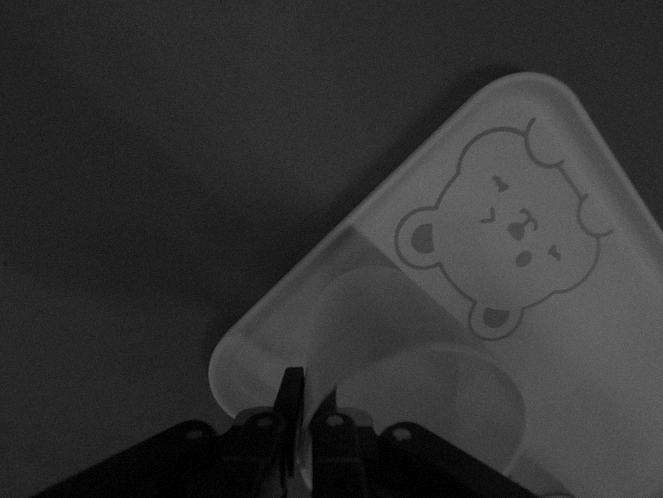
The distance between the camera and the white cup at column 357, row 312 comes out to 150 mm.
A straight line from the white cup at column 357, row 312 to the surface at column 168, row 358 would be 113 mm long.
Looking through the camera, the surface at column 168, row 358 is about 205 mm away.
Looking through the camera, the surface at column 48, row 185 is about 174 mm away.
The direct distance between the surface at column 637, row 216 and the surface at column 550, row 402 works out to 117 mm.
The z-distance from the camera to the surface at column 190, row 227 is 186 mm.
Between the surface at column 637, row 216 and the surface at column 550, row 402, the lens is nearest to the surface at column 637, row 216.
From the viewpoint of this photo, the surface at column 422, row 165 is 185 mm away.
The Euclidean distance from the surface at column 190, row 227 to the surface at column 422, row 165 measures 111 mm.
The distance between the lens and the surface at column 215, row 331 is 204 mm.
